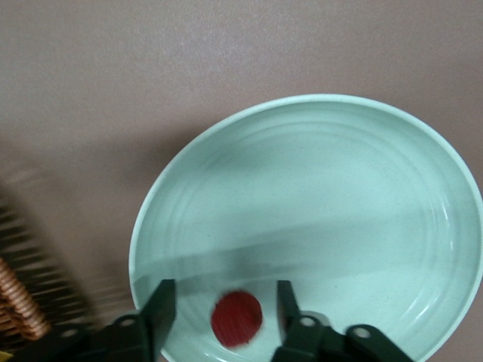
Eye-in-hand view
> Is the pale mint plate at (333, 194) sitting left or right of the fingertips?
Right!
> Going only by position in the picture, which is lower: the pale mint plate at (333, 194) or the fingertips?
The fingertips are lower in the picture.
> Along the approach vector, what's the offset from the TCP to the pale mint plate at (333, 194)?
That'd be 0.5 in.
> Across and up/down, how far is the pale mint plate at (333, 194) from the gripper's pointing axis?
Move 2.5 in right and 2.2 in up.
